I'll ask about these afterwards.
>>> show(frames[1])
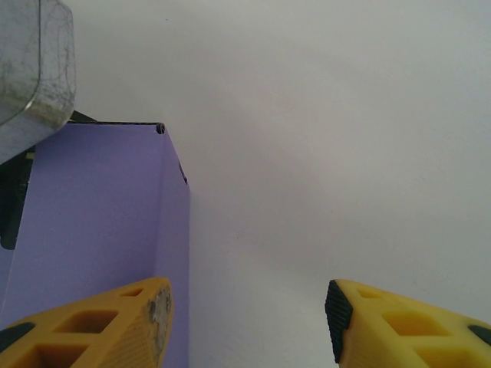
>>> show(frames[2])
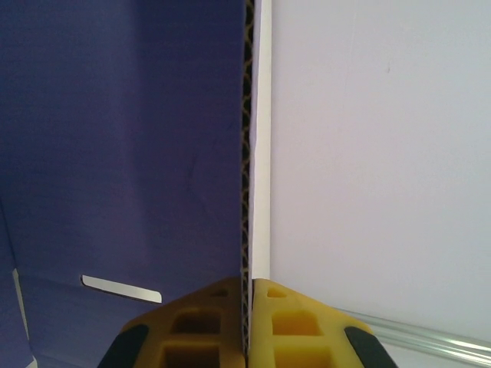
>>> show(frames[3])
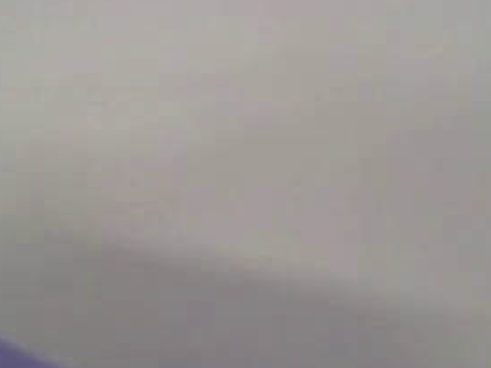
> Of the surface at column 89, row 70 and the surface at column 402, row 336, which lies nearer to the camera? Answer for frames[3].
The surface at column 402, row 336.
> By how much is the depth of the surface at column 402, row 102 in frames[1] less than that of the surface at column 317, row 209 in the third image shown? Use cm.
8.4 centimetres.
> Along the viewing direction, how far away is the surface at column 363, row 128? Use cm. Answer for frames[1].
23.0 centimetres.
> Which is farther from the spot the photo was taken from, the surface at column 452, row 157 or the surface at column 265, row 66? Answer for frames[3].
The surface at column 265, row 66.
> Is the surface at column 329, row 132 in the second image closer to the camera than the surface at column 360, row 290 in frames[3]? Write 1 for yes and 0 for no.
0
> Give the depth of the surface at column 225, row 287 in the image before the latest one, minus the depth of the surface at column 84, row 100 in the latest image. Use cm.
-33.2 centimetres.
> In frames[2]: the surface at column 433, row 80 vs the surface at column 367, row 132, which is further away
The surface at column 367, row 132.
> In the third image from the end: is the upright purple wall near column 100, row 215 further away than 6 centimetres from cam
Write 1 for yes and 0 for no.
1
